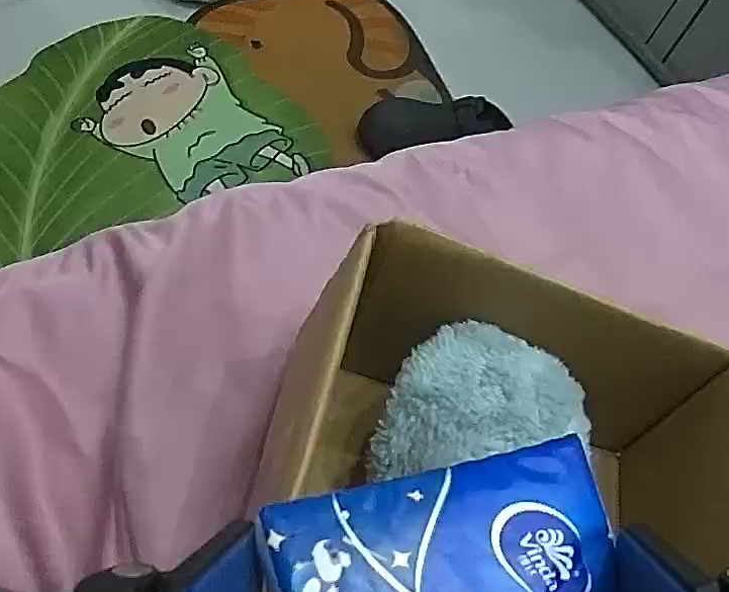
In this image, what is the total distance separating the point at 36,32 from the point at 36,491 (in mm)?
976

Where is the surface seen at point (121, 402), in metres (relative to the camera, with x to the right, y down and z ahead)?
(-0.094, 0.039, 0.278)

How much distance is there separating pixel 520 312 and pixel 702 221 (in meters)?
0.237

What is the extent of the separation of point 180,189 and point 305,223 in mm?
608

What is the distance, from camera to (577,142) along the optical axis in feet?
1.428

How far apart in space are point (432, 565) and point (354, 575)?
0.54 inches

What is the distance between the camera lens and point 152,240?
1.044 ft

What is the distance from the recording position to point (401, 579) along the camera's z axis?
121 mm

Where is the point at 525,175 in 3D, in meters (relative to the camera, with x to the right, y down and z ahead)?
(0.088, -0.067, 0.406)

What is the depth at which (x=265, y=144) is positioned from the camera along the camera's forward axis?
988 mm

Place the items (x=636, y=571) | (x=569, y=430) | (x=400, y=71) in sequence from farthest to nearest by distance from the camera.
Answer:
(x=400, y=71), (x=569, y=430), (x=636, y=571)

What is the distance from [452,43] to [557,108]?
21.4cm

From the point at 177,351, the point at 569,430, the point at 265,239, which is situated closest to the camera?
the point at 569,430

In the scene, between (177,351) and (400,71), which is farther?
(400,71)

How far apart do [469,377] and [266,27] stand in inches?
40.22

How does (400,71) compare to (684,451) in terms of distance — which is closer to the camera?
(684,451)

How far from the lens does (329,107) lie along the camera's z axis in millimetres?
1064

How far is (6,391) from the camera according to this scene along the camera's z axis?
27.0 centimetres

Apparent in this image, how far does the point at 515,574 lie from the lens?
0.406ft

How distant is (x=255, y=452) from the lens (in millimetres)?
279

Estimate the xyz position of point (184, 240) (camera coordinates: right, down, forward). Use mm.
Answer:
(-78, -25, 320)

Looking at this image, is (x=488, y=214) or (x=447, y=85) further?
(x=447, y=85)

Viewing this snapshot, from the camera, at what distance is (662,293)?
393 mm
